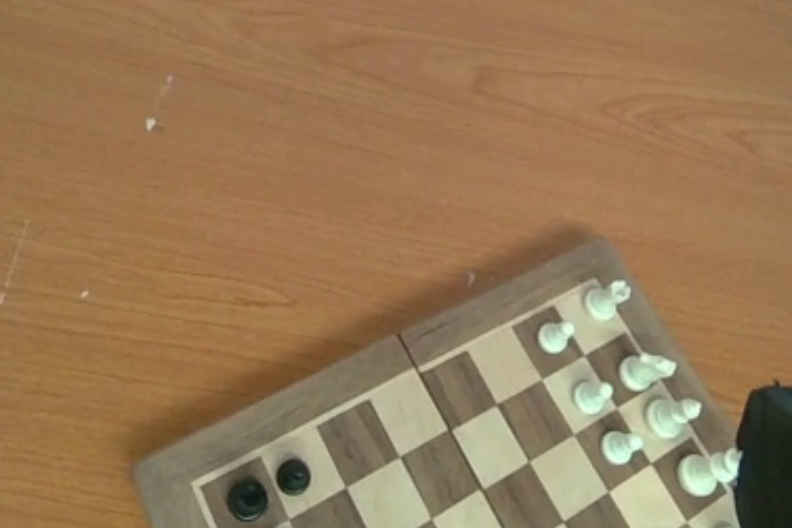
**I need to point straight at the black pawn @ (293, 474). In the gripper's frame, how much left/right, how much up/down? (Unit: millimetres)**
Go 29 mm to the left and 220 mm down.

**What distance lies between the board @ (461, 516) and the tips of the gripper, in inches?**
approx 12.7 in

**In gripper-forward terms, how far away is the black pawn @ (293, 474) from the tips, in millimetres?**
201 mm ahead.

